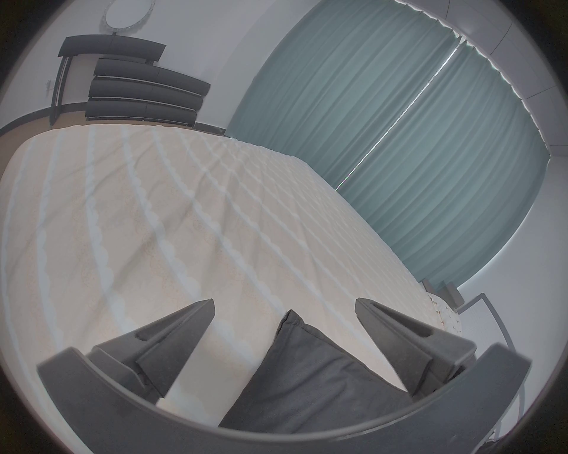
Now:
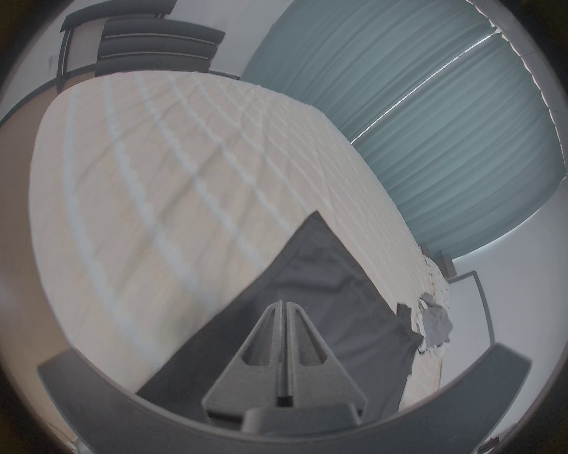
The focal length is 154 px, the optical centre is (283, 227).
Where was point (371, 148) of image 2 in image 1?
[357, 191]
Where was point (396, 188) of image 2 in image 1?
[388, 227]
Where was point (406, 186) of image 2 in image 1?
[398, 223]
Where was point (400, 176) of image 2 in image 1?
[391, 215]
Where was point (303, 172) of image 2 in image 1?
[279, 248]
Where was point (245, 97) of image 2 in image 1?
[213, 153]
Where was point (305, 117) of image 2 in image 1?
[285, 170]
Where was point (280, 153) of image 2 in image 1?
[246, 226]
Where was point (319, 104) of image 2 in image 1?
[302, 153]
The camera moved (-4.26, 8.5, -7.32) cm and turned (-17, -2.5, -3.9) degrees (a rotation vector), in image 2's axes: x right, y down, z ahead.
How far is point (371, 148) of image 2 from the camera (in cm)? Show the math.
Same point in image 1: (357, 191)
Lens distortion: too large to triangulate
Estimated depth ≈ 122.2 cm
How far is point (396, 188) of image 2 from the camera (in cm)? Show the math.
Same point in image 1: (388, 227)
Lens distortion: too large to triangulate
Estimated depth ≈ 125.7 cm
